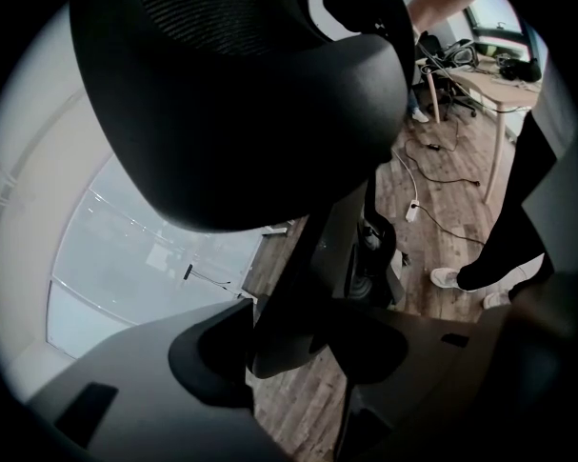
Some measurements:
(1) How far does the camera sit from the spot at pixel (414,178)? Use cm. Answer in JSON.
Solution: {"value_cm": 101.5}
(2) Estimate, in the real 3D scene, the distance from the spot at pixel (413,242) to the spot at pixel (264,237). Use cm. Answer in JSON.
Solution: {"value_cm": 194.0}
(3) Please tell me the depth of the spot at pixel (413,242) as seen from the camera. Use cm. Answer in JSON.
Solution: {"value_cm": 83.1}
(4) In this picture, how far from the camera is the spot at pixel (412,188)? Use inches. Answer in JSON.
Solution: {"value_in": 39.2}
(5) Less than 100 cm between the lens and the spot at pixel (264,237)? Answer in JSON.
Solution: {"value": false}
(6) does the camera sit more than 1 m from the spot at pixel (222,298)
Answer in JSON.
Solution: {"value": true}
